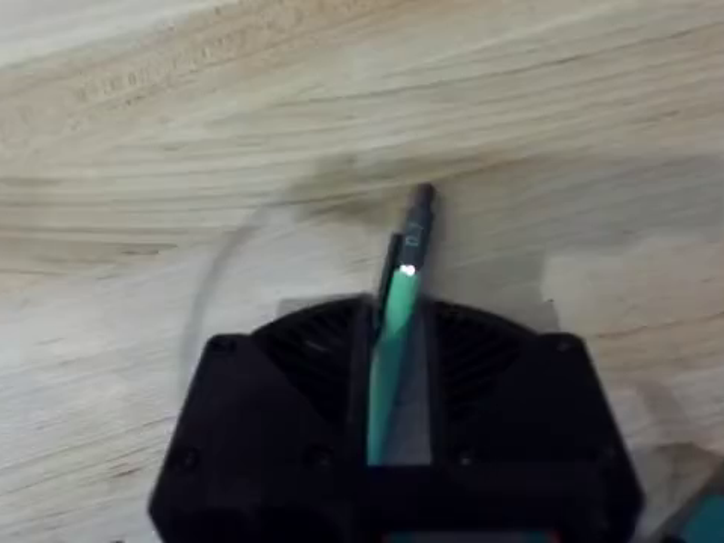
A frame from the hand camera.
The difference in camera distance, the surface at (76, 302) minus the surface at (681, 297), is 3.1 centimetres.
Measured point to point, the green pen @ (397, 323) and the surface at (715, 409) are 12.0 centimetres apart.
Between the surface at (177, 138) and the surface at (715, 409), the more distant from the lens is the surface at (177, 138).
